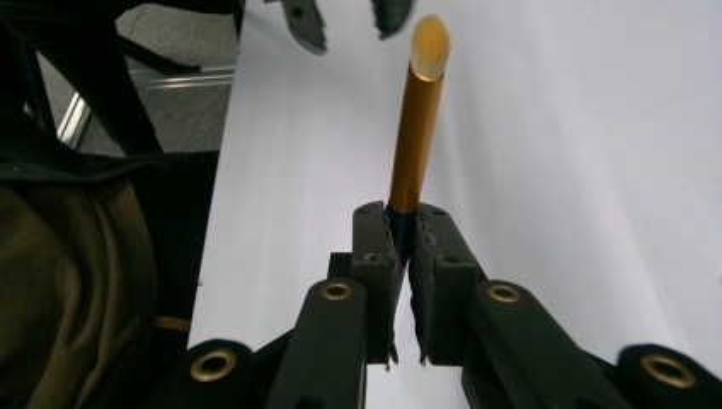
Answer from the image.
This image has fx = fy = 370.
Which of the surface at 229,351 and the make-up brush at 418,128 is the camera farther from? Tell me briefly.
That's the make-up brush at 418,128.
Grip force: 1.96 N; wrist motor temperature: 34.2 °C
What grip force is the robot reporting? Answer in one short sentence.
The grip force is 1.96 N.
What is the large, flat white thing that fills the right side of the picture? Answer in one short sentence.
It is a white tabletop.
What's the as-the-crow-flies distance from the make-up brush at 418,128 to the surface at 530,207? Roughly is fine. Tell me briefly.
approx 180 mm
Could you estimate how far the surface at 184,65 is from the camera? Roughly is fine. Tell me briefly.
1176 mm, roughly.
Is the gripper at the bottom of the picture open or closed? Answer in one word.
Closed
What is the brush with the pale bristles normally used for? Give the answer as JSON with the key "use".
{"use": "applying make-up"}
